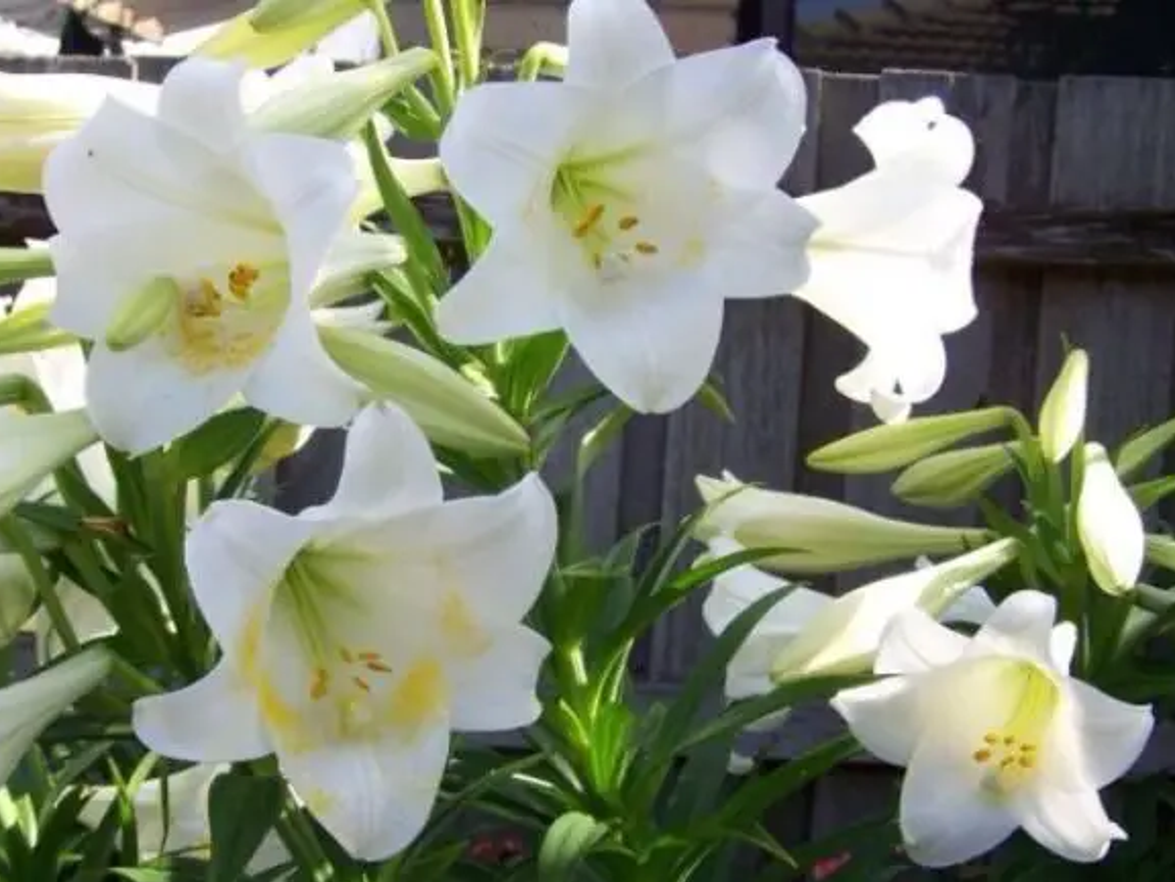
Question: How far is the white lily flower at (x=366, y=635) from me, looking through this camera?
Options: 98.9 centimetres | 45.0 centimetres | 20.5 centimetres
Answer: 98.9 centimetres

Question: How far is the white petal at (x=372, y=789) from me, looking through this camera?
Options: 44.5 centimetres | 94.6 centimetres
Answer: 94.6 centimetres

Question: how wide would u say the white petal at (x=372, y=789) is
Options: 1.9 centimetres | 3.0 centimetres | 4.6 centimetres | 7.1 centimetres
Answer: 4.6 centimetres

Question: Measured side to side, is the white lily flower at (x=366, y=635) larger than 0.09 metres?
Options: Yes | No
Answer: Yes

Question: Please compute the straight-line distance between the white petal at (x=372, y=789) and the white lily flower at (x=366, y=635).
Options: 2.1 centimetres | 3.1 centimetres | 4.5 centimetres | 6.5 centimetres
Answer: 6.5 centimetres

